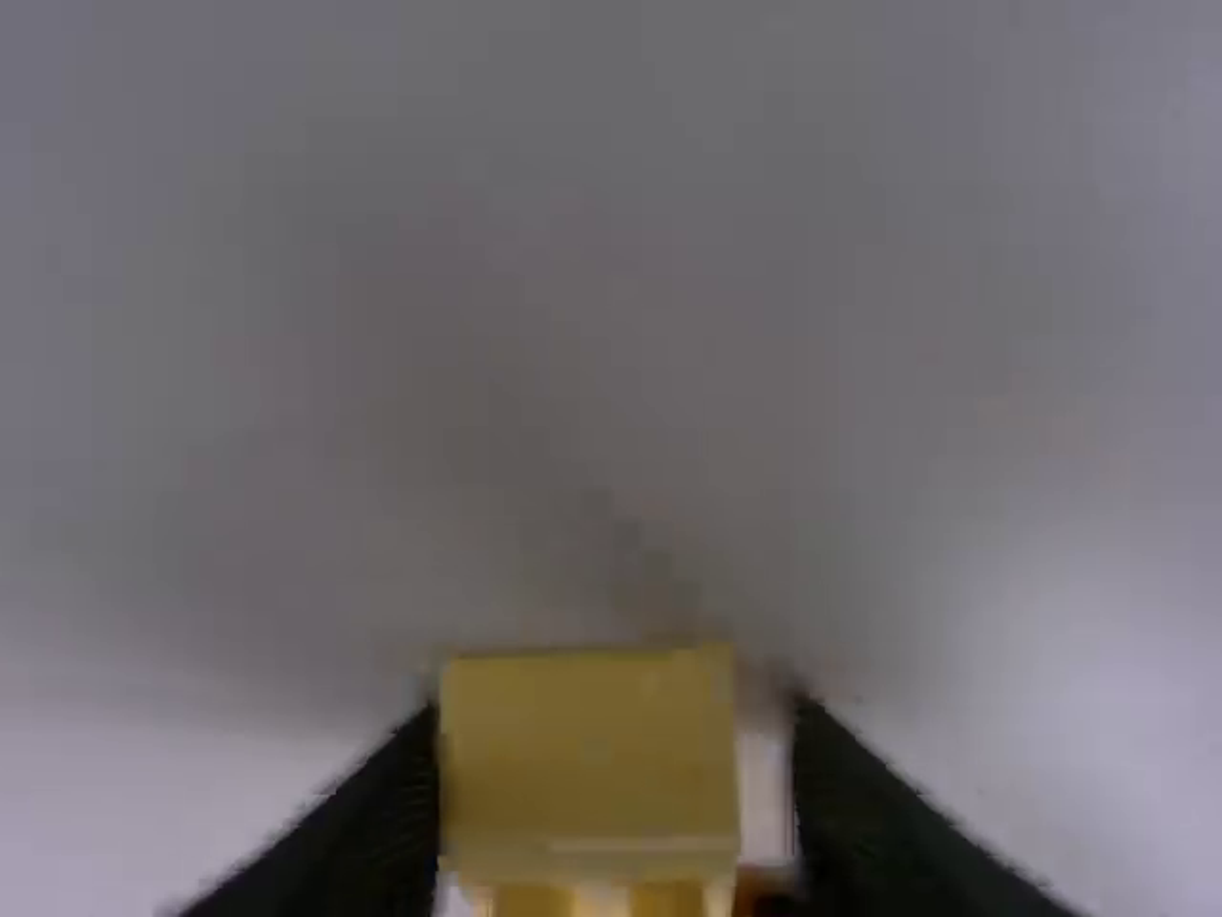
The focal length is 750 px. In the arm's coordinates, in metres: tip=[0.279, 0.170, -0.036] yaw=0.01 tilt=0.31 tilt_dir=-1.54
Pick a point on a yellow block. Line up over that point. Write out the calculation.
Yellow block: pixel (590, 757)
Spot straight below the gripper: (618, 741)
Offset right in the image ≈ -0.004 m
Offset up in the image ≈ 0.011 m, after correcting for the viewing angle (in raw pixels, the point is below the landing spot)
Image right, in the arm's axes = (cos(yaw), sin(yaw)) = (cos(0.01), sin(0.01)) = (1.000, 0.010)
Image up, in the arm's axes = (-sin(yaw), cos(yaw)) = (-0.010, 1.000)
Move = offset right × image right + offset up × image up = -0.004 × (1.000, 0.010) + 0.011 × (-0.010, 1.000) = (-0.004, 0.011) m
Goal = tip + move = (0.279, 0.170) + (-0.004, 0.011) = (0.275, 0.181) m
Distance to move = √((-0.004)² + 0.011²) = 0.012 m
Lined up before the move (within 0.02 m)? 0.012 < 0.02, so yes
